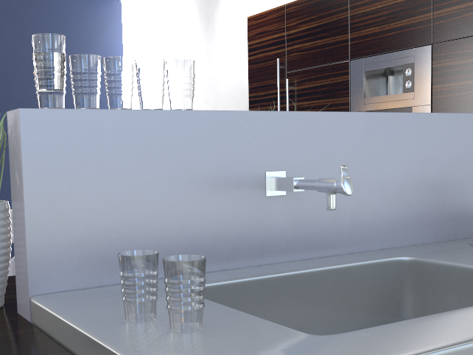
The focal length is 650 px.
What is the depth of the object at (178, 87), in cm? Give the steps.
Endpoints: (179, 59), (179, 109)
True size ≈ 12.1 cm
Size in the image = 109 - 59 = 50 px
Distance = focal length · true size / size in the image = 650 · 12.1 / 50 = 157.3 cm
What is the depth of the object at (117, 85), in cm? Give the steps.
Endpoints: (118, 56), (123, 108)
True size ≈ 12.0 cm
Size in the image = √((123 - 118)² + (108 - 56)²) = 52 px
Distance = focal length · true size / size in the image = 650 · 12.0 / 52 = 150.0 cm
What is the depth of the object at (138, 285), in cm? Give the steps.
Endpoints: (138, 250), (140, 321)
True size ≈ 12.6 cm
Size in the image = √((140 - 138)² + (321 - 250)²) = 71 px
Distance = focal length · true size / size in the image = 650 · 12.6 / 71 = 115.4 cm
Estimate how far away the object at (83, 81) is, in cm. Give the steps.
Endpoints: (84, 54), (86, 108)
True size ≈ 12.1 cm
Size in the image = √((86 - 84)² + (108 - 54)²) = 54 px
Distance = focal length · true size / size in the image = 650 · 12.1 / 54 = 145.6 cm
